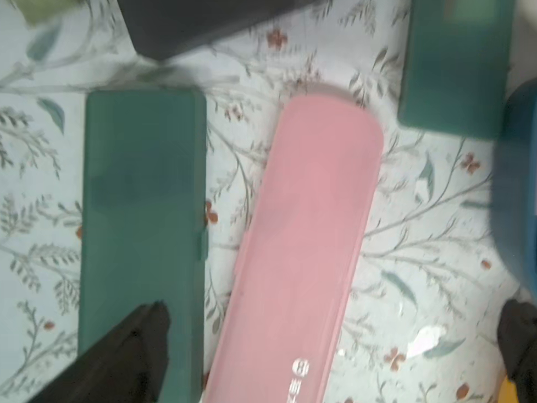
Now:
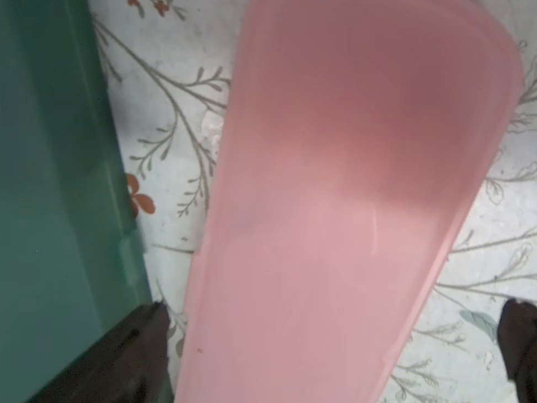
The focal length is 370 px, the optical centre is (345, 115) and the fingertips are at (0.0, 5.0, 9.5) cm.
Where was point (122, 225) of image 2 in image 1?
[200, 230]
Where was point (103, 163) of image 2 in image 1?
[198, 193]
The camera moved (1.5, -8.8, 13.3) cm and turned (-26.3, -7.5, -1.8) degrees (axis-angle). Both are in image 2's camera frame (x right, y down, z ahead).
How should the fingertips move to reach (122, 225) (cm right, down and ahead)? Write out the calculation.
Match in image 1: (200, 230)
Lens distortion: small
Corrected for the turn = (200, 230) rotated by (26.3, 7.5, 1.8) degrees = (257, 51)
Parallax in y = 51 − 225 = -174 px
Pixels from centre = 51 − 115 = -64 px
Depth = (focal length × move down − pixels from centre × move ahead) ÷ parallax = (370 × (-8.8) − (-64) × 13.3) ÷ (-174) = (-3256 − (-851.2)) ÷ (-174) = -2404.8 ÷ (-174) = 13.8 cm
Right of the camera ≈ -8.3 cm
Down from the camera ≈ 3.9 cm
Offset = (right, down, depth) − fingertips = (-8.3, 3.9, 13.8) − (0.0, 5.0, 9.5) = (-8.3, -1.1, 4.3) cm
Between the fingers? no
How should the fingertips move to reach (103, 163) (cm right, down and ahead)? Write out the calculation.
Match in image 1: (198, 193)
Lens distortion: small
Corrected for the turn = (198, 193) rotated by (26.3, 7.5, 1.8) degrees = (251, 16)
Parallax in x = 251 − 103 = 148 px
Pixels from centre = 251 − 345 = -94 px
Depth = (focal length × move right − pixels from centre × move ahead) ÷ parallax = (370 × 1.5 − (-94) × 13.3) ÷ 148 = (555 − (-1250.2)) ÷ 148 = 1805.2 ÷ 148 = 12.2 cm
Right of the camera = (x − centre x) × depth ÷ focal length = (103 − 345) × 12.2 ÷ 370 = -8.0 cm
Down from the camera = (y − centre y) × depth ÷ focal length = (163 − 115) × 12.2 ÷ 370 = 1.6 cm
Offset = (right, down, depth) − fingertips = (-8.0, 1.6, 12.2) − (0.0, 5.0, 9.5) = (-8.0, -3.4, 2.7) cm
Between the fingers? no
